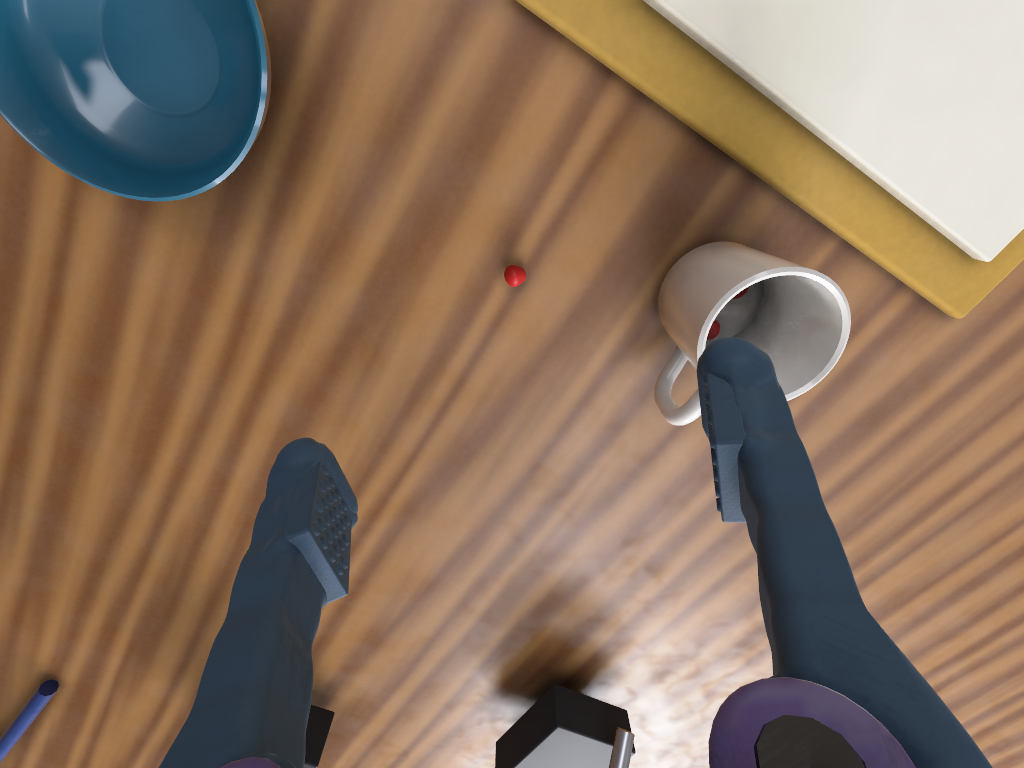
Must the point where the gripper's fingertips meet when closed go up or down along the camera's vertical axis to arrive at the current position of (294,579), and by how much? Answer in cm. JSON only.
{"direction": "down", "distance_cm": 2.6}

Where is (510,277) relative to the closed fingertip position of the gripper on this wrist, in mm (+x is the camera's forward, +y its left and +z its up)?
(166, 2, 81)

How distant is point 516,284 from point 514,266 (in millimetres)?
11

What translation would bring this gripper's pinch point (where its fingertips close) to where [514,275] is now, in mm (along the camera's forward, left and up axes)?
(165, -1, 82)

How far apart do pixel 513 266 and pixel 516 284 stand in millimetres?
11

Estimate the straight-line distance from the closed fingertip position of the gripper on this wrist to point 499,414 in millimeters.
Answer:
225

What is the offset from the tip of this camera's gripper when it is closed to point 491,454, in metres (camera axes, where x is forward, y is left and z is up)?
(0.240, 0.017, -0.042)

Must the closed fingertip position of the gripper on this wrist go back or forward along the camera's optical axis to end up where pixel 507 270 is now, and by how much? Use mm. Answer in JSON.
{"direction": "forward", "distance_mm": 167}

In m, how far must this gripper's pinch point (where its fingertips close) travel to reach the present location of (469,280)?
0.199

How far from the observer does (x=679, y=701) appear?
0.519 meters

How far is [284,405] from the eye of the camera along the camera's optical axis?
0.356 metres

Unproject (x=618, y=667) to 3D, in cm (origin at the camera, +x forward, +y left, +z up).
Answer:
(49.3, -11.0, -29.4)

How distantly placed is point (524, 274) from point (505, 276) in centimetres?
1.2

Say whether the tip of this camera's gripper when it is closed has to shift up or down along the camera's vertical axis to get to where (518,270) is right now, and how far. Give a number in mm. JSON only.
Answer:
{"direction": "up", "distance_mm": 85}

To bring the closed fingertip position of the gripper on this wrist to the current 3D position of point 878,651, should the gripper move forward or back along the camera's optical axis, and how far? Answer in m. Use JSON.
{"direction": "back", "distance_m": 0.081}

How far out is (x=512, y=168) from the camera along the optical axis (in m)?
0.284

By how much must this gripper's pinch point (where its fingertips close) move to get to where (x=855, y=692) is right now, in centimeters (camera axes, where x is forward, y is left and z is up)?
(-8.4, -3.6, -2.0)

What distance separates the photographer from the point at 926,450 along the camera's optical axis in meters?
0.373

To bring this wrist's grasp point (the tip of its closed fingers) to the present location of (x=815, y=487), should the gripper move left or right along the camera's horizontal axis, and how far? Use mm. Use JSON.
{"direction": "right", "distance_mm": 49}

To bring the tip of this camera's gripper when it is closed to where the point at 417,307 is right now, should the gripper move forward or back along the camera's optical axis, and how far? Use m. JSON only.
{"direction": "forward", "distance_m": 0.187}
